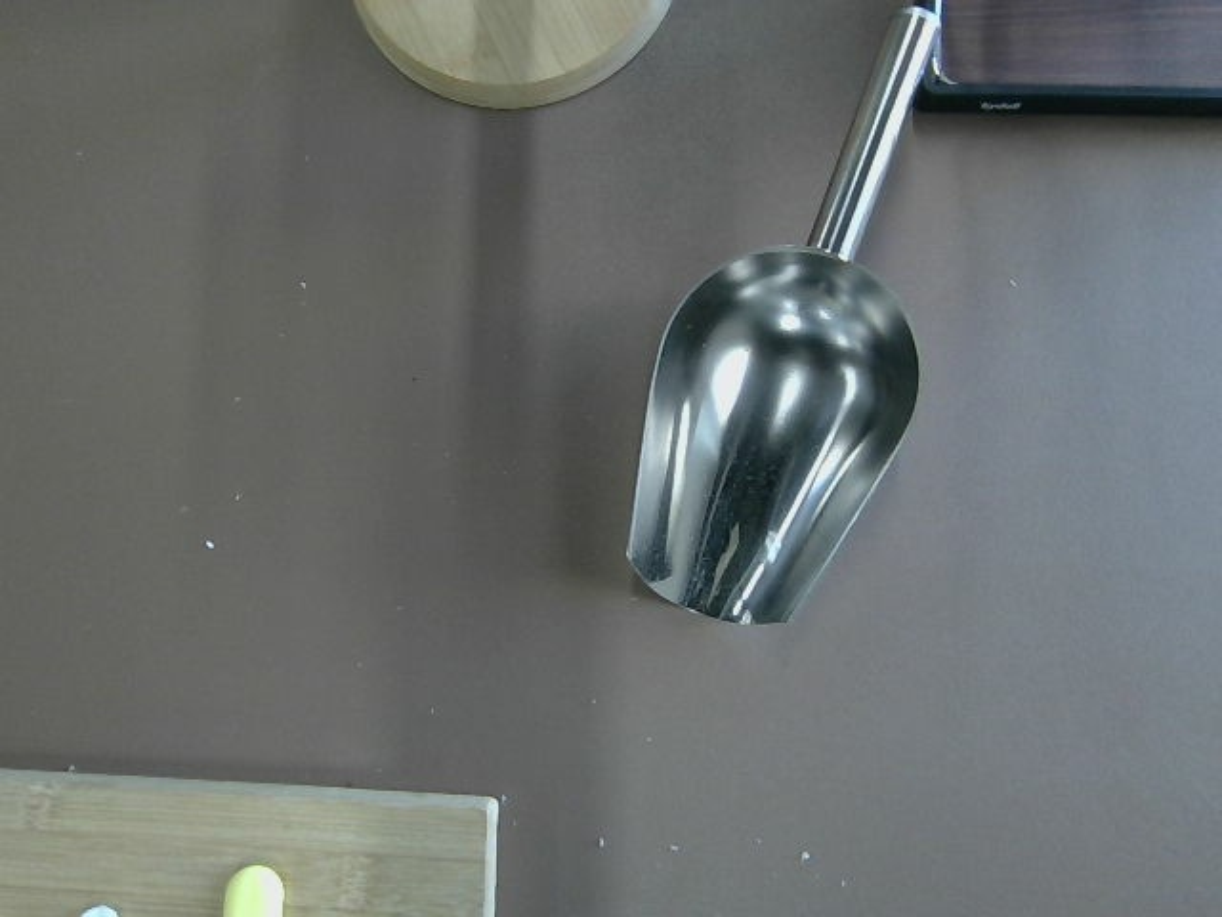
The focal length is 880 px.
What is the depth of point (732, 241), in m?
0.377
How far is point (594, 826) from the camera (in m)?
0.358
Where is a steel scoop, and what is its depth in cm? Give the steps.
Position in the image: (772, 442)
Edges: (729, 264), (917, 358)
Span in pixels = √((917 − 729)² + (358 − 264)²) = 210 px
Actual span ≈ 7.7 cm
Depth = focal length × actual span / span in pixels = 880 × 7.7 / 210 = 32.3 cm
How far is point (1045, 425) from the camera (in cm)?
36.1
